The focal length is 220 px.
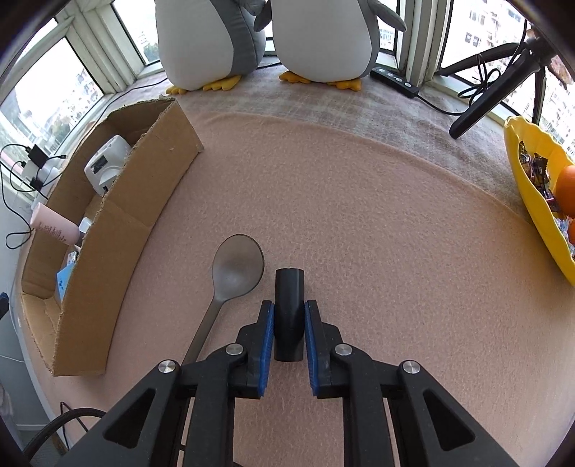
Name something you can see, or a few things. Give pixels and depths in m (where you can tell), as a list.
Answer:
- tripod leg (484,107)
- cardboard box (119,230): 0.130 m
- yellow bowl (531,200)
- short black cylinder (289,283): 0.122 m
- grey spoon (237,266): 0.139 m

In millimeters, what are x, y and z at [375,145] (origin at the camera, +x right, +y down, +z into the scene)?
(75, -91, 167)

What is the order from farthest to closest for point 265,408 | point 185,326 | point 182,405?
point 185,326 > point 265,408 > point 182,405

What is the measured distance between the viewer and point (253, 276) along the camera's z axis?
5.36 inches

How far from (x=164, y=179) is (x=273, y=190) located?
95mm

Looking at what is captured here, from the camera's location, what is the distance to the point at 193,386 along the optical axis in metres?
0.06

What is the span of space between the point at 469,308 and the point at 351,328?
90 mm

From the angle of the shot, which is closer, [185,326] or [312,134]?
[185,326]

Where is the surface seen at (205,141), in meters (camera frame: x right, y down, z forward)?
(-0.087, -0.113, 0.199)

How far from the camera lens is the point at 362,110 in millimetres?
189

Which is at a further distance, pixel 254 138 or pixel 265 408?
pixel 254 138

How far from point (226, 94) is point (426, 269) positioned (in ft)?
0.99

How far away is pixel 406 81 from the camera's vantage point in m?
0.19

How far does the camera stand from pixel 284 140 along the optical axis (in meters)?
0.18

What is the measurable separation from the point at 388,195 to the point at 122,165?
23.6cm

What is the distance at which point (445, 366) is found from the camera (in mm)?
105

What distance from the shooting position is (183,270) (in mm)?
153

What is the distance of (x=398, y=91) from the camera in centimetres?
19.9
